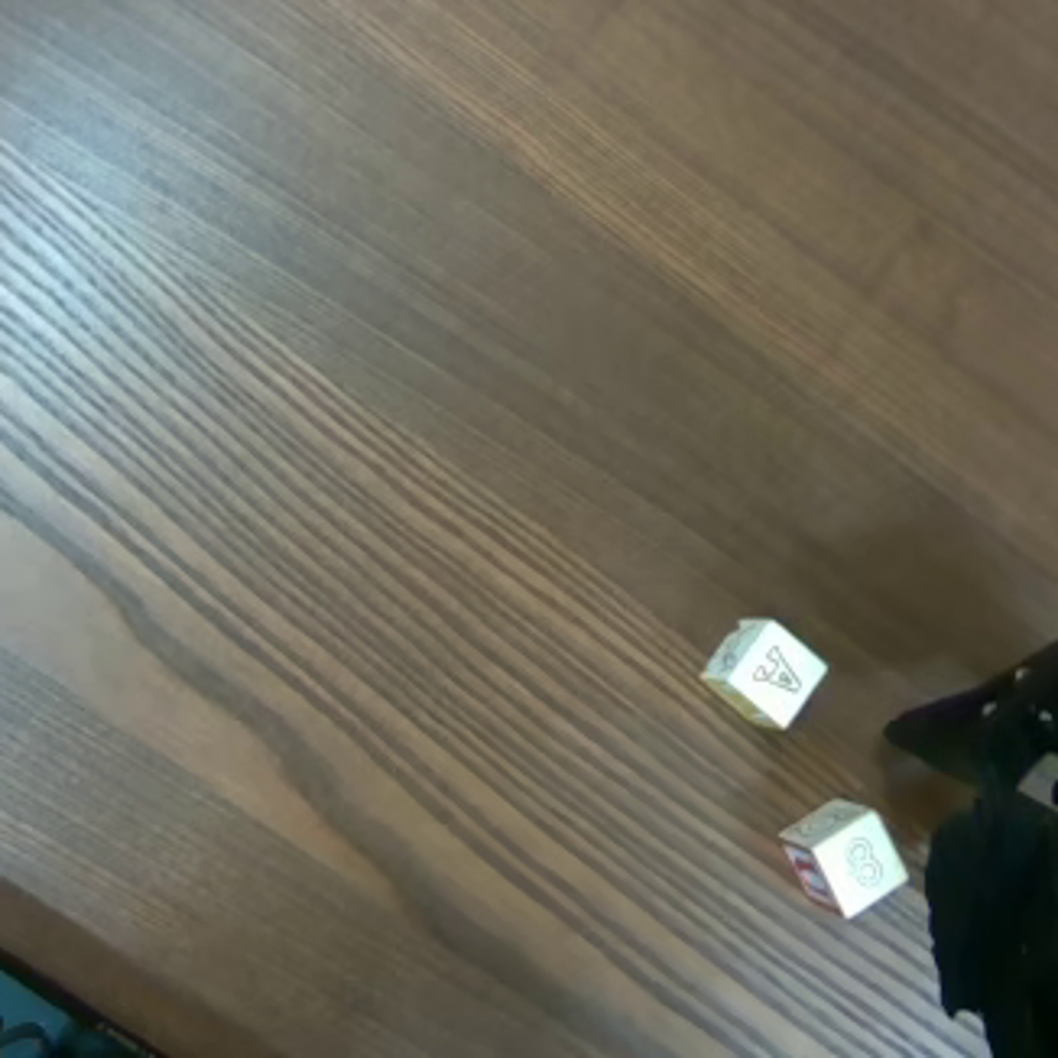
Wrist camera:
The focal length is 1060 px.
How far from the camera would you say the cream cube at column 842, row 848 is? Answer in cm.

39.2

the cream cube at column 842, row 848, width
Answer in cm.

3.7

